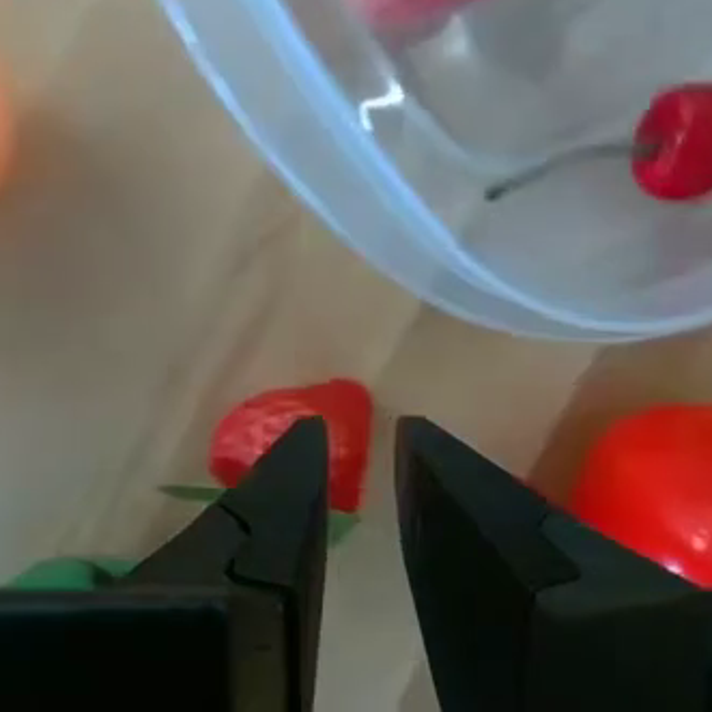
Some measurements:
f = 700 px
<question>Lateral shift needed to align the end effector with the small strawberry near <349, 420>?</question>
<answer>left by 0.3 centimeters</answer>
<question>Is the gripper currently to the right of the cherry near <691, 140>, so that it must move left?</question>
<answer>no</answer>
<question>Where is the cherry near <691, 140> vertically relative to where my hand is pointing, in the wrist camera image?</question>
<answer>up by 4.3 centimeters</answer>
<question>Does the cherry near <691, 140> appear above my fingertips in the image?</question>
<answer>yes</answer>
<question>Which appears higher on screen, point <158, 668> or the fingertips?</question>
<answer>the fingertips</answer>
